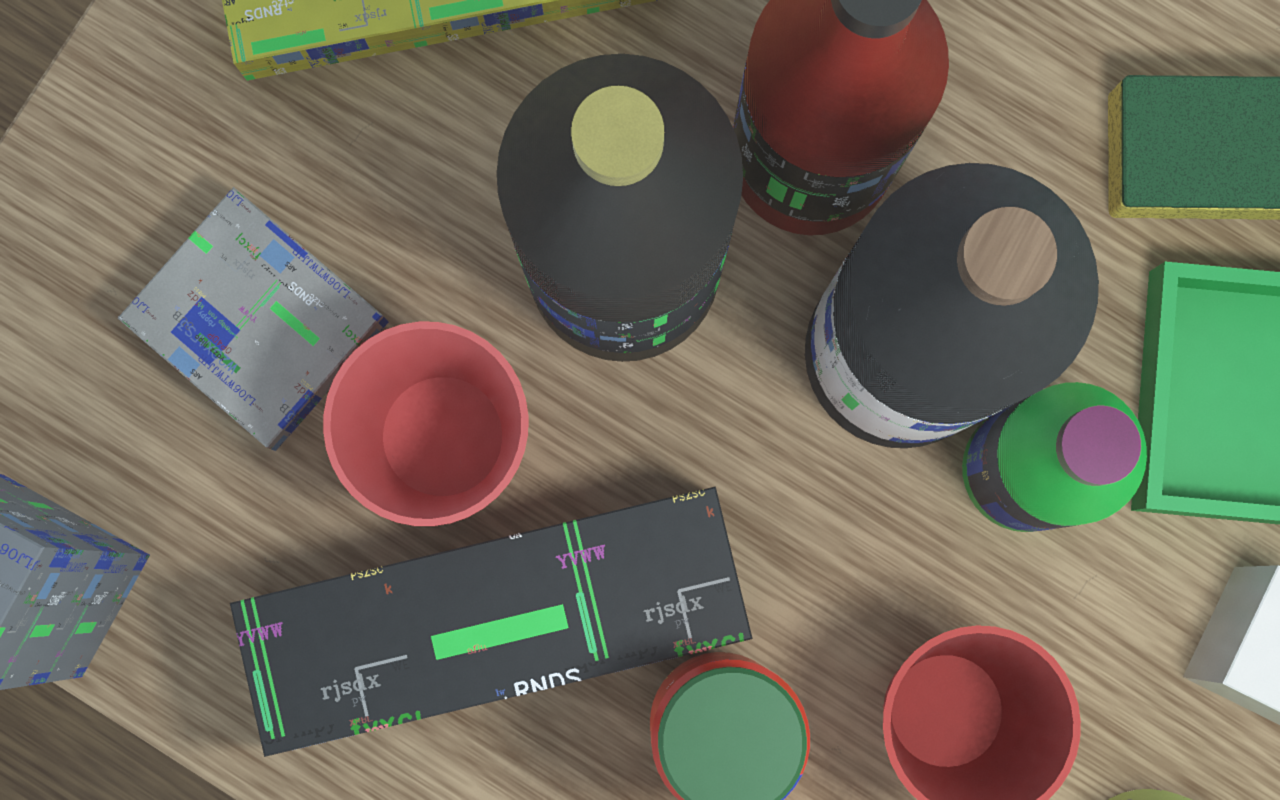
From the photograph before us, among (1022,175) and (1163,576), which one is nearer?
(1022,175)

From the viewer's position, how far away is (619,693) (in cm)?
104.2

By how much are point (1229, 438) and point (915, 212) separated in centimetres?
31.0

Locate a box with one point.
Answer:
[252, 319]

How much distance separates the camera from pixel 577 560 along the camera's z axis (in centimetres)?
97.9

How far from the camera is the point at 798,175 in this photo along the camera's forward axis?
0.924 metres

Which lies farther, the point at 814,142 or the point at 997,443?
the point at 997,443

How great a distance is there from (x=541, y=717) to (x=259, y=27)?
1.092 ft

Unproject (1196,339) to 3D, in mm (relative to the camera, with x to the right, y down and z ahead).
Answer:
(253, -27, 1052)

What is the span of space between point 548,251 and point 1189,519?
1.252 feet

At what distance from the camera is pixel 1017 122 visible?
1.063 m

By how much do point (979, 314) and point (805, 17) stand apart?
13.8 cm

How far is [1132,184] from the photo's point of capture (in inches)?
40.32

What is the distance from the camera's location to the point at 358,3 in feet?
3.382

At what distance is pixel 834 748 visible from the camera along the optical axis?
1040mm

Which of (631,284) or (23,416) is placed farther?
(23,416)

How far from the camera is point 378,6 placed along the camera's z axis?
1.031 meters

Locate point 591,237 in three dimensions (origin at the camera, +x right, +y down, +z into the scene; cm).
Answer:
(-1.7, -5.6, 79.5)
